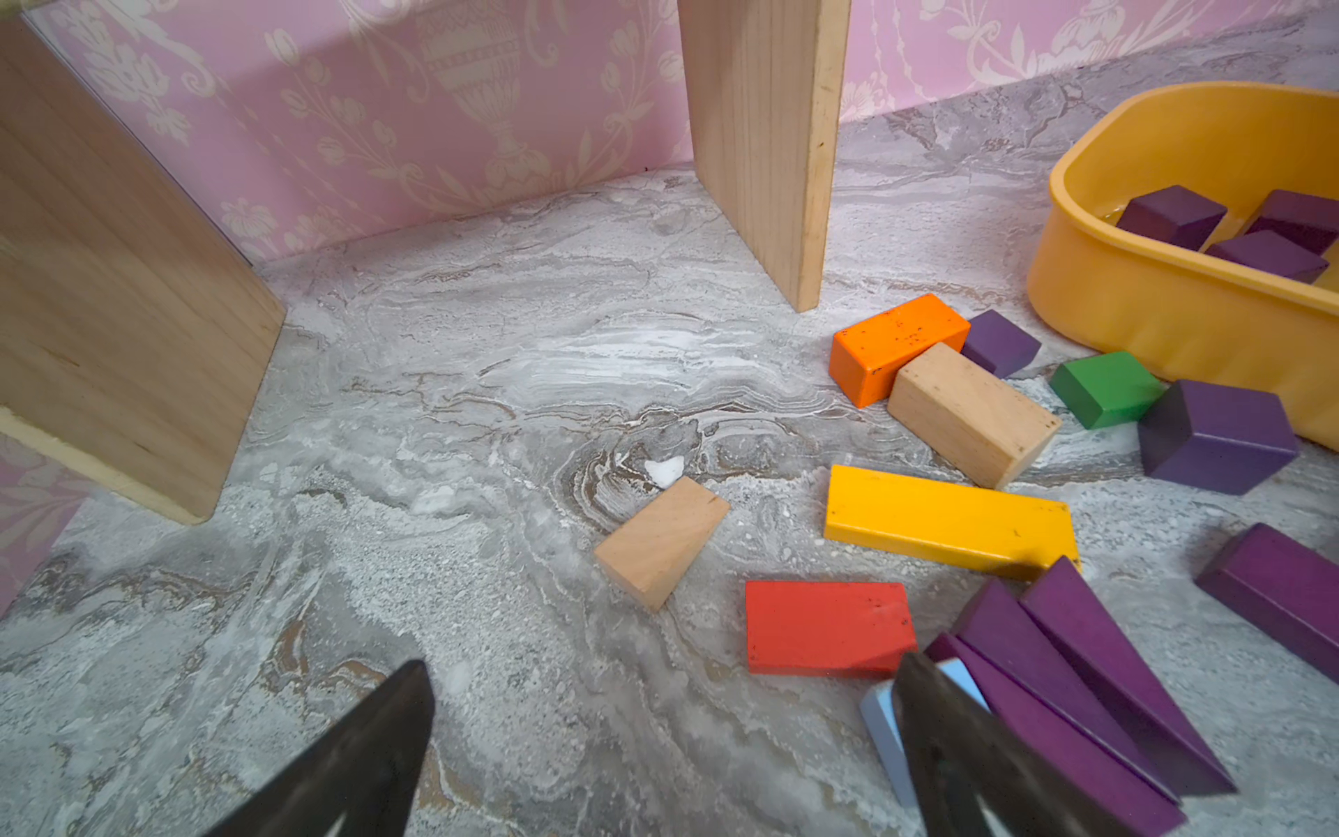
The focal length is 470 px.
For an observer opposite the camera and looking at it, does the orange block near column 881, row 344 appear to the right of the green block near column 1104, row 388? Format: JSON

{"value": "yes"}

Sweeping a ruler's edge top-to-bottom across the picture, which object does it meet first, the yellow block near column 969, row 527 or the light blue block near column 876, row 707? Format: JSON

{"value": "the yellow block"}

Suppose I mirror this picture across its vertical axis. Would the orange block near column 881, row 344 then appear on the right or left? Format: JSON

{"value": "left"}

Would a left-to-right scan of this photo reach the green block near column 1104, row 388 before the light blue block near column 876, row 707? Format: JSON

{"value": "no"}

